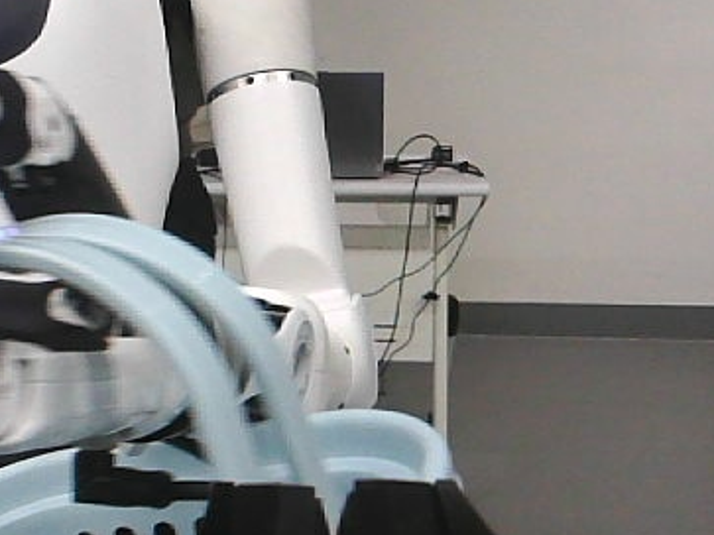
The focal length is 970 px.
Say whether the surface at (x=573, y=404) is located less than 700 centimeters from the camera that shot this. Yes.
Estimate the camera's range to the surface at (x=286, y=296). 63 centimeters.
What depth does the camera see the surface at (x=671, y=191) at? 348 centimeters.
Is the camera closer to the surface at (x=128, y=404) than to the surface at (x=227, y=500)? No.
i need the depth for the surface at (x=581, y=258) 357 centimeters.
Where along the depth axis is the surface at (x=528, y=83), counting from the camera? 337 centimeters.
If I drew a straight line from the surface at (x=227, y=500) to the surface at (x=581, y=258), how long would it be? 356 centimeters.
